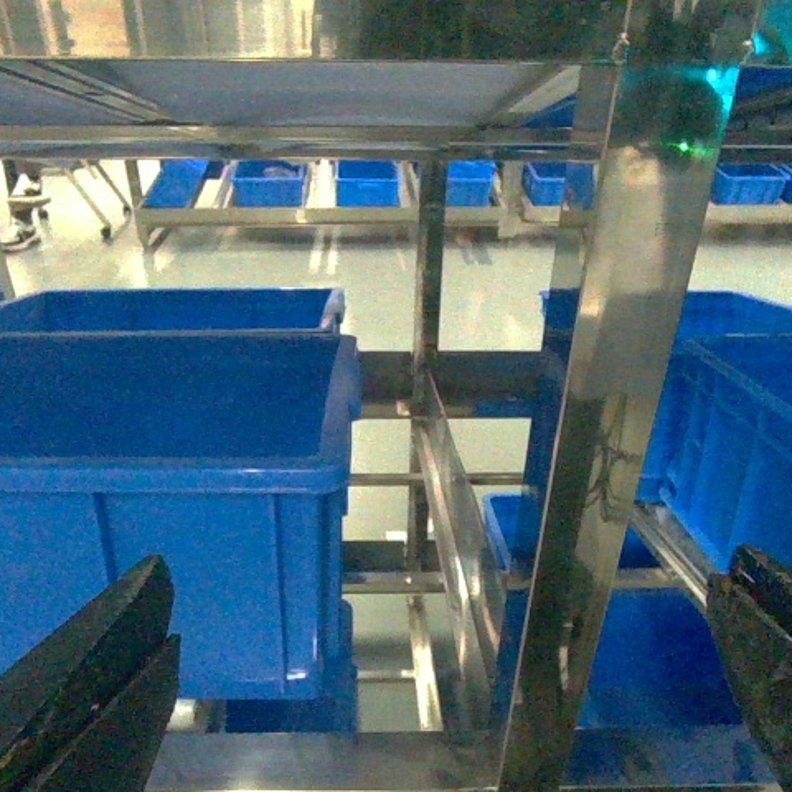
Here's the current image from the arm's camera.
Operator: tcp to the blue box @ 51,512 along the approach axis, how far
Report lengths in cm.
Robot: Roughly 22.3 cm ahead of the tips.
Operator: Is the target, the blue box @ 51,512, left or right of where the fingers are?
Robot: I'm going with left.
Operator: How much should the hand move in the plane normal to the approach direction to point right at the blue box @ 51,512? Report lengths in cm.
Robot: It's 20.0 cm left and 17.2 cm down.
